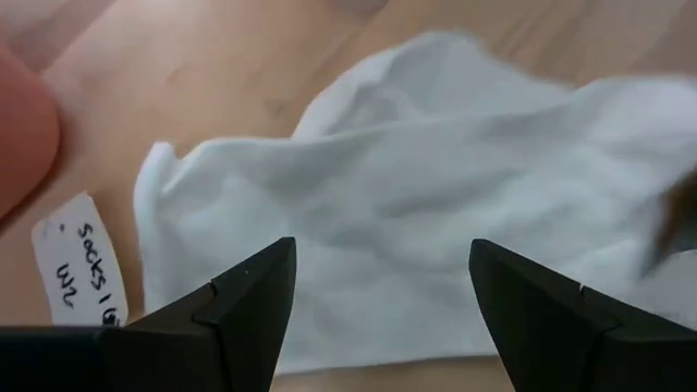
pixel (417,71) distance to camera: 142 mm
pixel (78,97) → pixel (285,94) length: 87 mm
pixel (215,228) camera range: 134 mm
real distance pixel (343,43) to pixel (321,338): 116 mm
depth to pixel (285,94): 142 mm
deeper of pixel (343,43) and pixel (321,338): Pixel (343,43)
